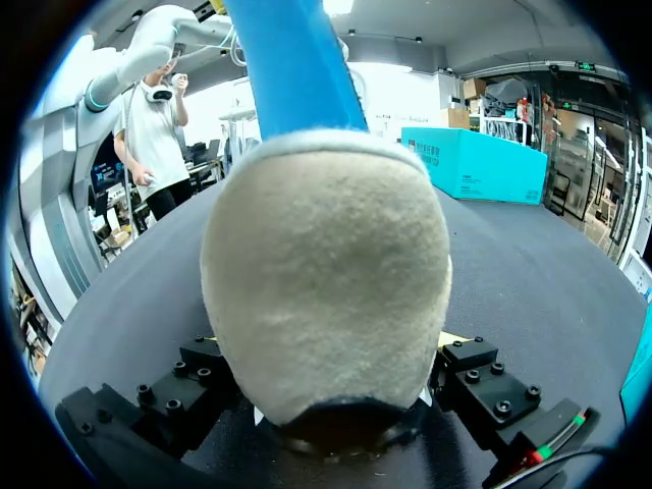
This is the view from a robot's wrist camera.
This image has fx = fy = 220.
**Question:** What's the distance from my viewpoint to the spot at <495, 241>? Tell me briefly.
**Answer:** 0.226 m from the camera.

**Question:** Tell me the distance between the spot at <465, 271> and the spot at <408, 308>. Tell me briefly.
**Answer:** It comes to 0.167 m.

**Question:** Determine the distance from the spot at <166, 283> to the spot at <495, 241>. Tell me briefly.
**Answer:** I'd say 0.402 m.

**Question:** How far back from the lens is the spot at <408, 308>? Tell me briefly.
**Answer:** The depth is 0.051 m.

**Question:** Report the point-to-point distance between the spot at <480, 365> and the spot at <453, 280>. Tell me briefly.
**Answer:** approx 0.122 m

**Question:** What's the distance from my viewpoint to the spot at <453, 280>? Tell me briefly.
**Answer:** Maybe 0.173 m.

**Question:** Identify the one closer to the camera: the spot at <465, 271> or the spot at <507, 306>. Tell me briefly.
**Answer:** That would be the spot at <507, 306>.

